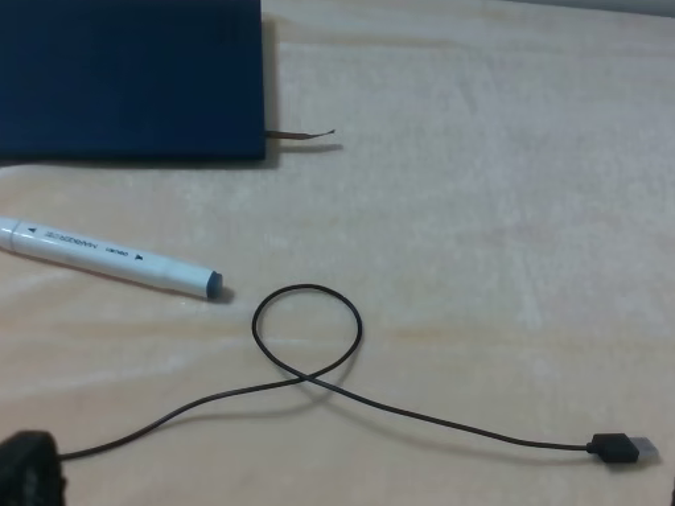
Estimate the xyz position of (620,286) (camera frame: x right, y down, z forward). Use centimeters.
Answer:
(16.4, 1.9, 46.8)

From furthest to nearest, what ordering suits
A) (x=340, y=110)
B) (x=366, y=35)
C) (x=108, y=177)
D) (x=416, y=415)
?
(x=366, y=35) → (x=340, y=110) → (x=108, y=177) → (x=416, y=415)

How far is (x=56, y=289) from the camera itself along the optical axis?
1.430 ft

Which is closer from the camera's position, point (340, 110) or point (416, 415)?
point (416, 415)

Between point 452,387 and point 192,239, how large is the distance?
0.171m

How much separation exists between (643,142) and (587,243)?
115 millimetres

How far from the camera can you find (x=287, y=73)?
22.73 inches

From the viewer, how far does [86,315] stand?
42.6cm

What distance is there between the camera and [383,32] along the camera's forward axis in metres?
0.620

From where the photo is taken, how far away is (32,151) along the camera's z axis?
0.494m

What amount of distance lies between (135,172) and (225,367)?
0.155 metres

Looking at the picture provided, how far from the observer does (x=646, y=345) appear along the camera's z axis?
44.1 cm

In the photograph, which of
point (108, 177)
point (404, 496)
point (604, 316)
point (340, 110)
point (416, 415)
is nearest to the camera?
point (404, 496)

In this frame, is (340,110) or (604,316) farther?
(340,110)

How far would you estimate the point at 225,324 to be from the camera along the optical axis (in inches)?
16.91

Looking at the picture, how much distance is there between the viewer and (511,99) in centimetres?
57.7

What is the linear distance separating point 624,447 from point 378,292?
0.493 feet

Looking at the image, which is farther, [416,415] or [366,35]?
[366,35]

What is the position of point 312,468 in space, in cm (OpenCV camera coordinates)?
(-1.2, 10.2, 37.8)

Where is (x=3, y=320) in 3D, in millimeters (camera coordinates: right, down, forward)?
(-173, 35, 421)

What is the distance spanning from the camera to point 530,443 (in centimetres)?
39.4

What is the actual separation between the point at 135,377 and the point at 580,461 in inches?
8.81

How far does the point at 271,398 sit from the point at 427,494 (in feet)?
0.294
